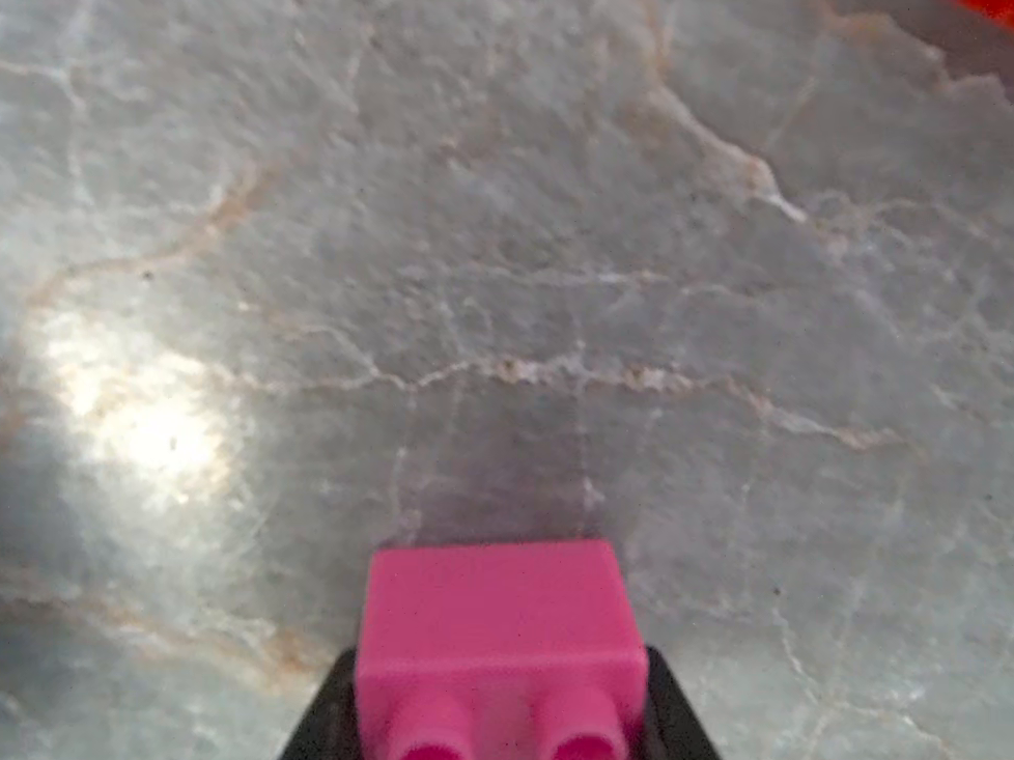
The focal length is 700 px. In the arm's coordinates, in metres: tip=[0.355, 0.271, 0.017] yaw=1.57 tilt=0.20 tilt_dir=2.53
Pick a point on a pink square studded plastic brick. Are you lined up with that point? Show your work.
Pink square studded plastic brick: pixel (501, 673)
Going straight down, the gripper lands at: (494, 697)
Error right in the picture ≈ -0.001 m
Error up in the picture ≈ 0.018 m
Picture right, in the arm's axes = (cos(yaw), sin(yaw)) = (cos(1.57), sin(1.57)) = (0.001, 1.000)
Picture up, in the arm's axes = (-sin(yaw), cos(yaw)) = (-1.000, 0.001)
Move = error right × picture right + error up × picture up = -0.001 × (0.001, 1.000) + 0.018 × (-1.000, 0.001) = (-0.018, -0.001) m
Target = tip + move = (0.355, 0.271) + (-0.018, -0.001) = (0.337, 0.270) m
Distance to move = √((-0.018)² + (-0.001)²) = 0.018 m
Lined up (within 0.02 m)? 0.018 < 0.02, so yes
